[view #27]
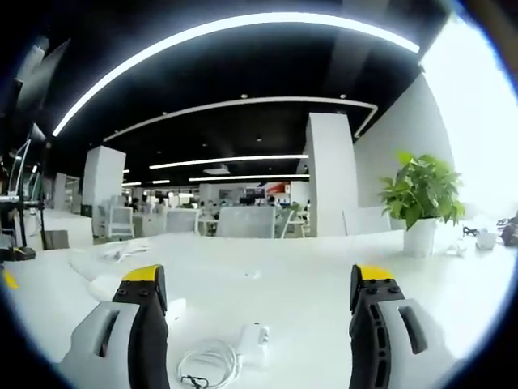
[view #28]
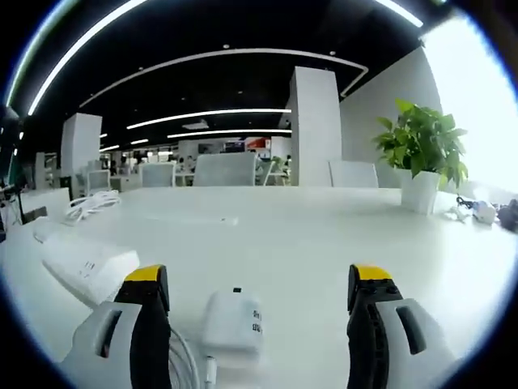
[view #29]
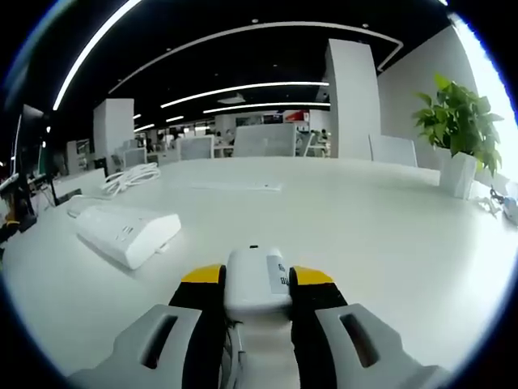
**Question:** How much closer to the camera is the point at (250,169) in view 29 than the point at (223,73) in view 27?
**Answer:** 1.34 m

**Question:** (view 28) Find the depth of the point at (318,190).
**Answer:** 0.83 m

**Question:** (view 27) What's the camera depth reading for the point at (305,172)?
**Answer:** 4.72 m

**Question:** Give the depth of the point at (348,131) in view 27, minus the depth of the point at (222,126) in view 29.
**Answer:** -1.79 m

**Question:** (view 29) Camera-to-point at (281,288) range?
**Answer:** 0.08 m

